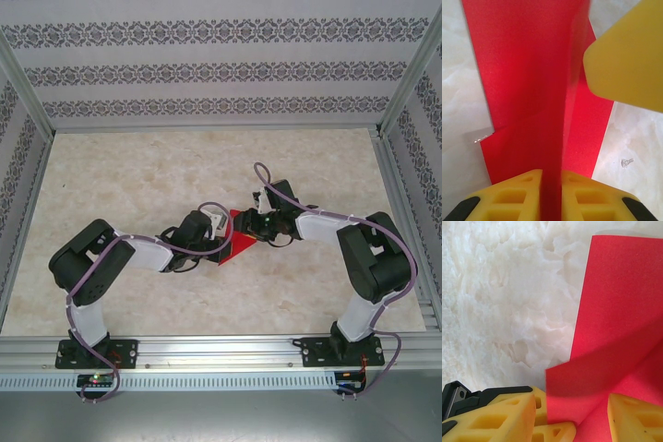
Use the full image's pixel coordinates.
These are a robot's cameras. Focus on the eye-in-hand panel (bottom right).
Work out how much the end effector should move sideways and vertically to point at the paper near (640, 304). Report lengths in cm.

3.7 centimeters to the right and 4.4 centimeters up

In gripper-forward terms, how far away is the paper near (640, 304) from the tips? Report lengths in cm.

Roughly 2.7 centimeters

